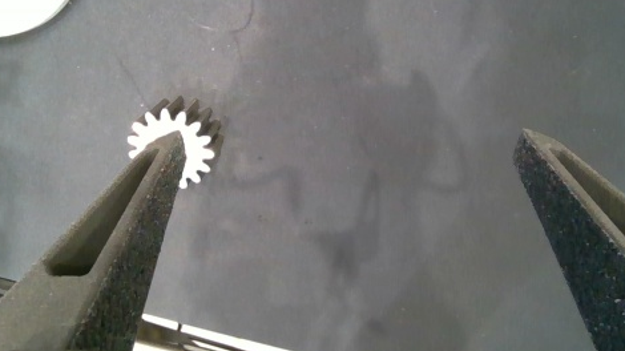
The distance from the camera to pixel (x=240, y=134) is 0.28 m.
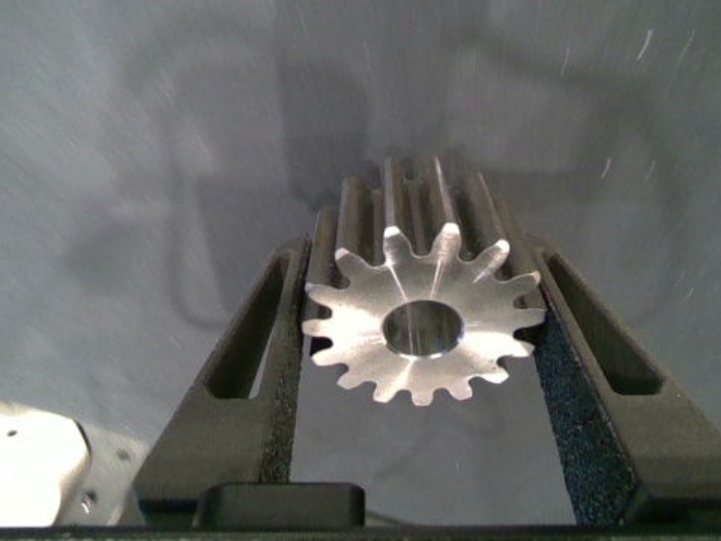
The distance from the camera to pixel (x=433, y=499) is 0.23 m.
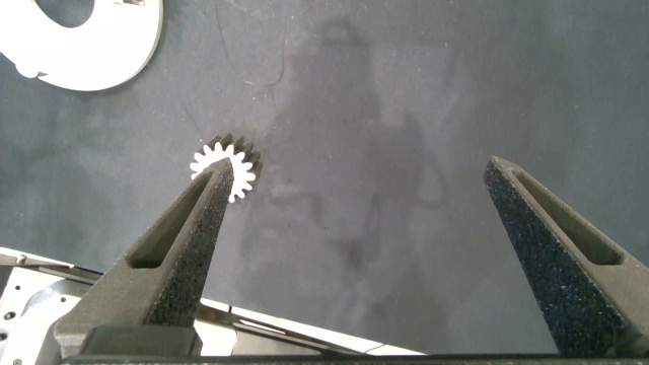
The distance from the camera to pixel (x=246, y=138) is 0.28 m.
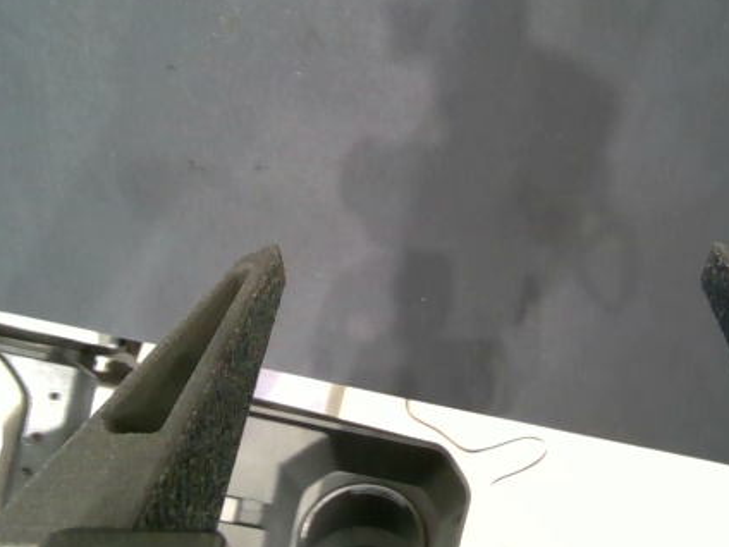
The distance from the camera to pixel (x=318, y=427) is 0.42 m.
